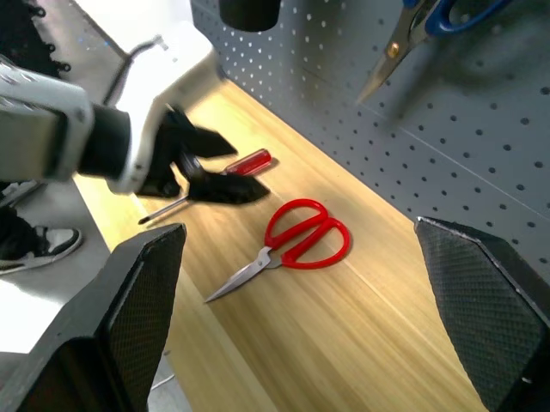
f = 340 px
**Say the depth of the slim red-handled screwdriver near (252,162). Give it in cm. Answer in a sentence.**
The range from the camera to the slim red-handled screwdriver near (252,162) is 44.0 centimeters.

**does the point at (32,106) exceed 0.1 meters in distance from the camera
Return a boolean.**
True

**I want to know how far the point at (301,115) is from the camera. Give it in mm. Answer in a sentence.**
In camera coordinates, the point at (301,115) has a depth of 488 millimeters.

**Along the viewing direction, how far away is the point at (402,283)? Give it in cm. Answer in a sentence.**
Measured from the camera, the point at (402,283) is 33.5 centimeters away.

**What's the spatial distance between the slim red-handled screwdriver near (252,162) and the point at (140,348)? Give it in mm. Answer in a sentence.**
In the real scene, the slim red-handled screwdriver near (252,162) and the point at (140,348) are separated by 381 millimeters, point to point.

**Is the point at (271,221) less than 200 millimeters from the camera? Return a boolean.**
False

